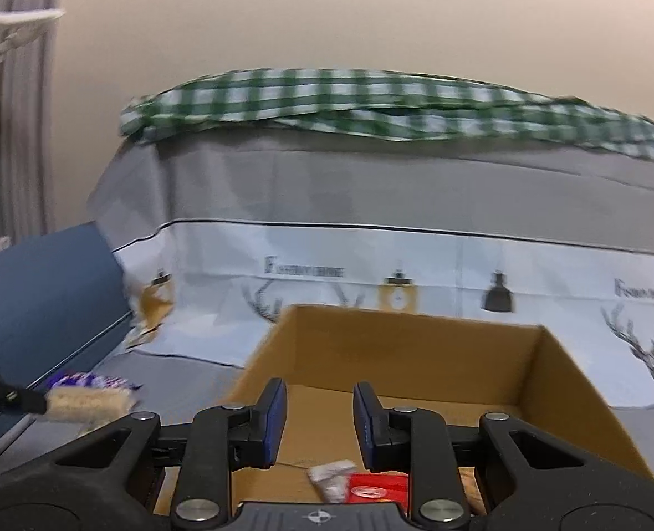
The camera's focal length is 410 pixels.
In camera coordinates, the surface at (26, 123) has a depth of 817 millimeters.
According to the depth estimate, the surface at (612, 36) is 697 millimeters from the camera.
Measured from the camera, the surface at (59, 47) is 860 millimeters away.
